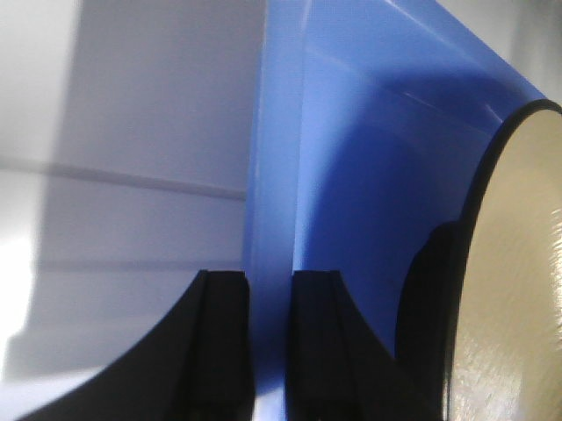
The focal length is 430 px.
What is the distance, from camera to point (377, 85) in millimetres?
210

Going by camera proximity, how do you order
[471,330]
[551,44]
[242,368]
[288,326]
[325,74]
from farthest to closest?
[551,44], [325,74], [471,330], [288,326], [242,368]

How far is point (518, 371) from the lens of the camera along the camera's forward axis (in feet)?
0.676

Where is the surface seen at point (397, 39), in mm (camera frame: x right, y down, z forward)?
(54, -65, 188)

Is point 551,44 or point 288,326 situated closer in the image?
point 288,326

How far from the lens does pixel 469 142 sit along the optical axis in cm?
26.0

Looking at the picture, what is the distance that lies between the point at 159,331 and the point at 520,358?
198mm

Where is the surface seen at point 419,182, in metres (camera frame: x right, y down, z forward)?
(0.079, -0.004, 0.232)

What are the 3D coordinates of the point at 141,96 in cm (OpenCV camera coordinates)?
(-6.2, -4.6, 21.0)

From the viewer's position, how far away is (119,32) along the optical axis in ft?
0.660

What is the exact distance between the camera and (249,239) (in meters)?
0.102

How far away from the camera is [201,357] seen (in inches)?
2.91

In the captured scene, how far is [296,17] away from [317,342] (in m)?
0.083

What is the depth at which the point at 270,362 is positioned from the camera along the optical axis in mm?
90

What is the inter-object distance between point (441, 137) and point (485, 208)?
0.078 m

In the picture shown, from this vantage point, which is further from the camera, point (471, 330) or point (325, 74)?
point (325, 74)

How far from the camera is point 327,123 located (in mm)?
194

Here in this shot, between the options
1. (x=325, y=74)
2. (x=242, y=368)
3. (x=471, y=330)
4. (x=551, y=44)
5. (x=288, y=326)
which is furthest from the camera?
(x=551, y=44)

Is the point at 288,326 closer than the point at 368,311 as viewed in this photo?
Yes

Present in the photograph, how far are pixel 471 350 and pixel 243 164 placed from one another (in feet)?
0.483

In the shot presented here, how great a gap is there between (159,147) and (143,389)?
6.68 inches

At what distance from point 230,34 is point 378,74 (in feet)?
0.279

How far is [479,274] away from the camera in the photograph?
0.178 meters
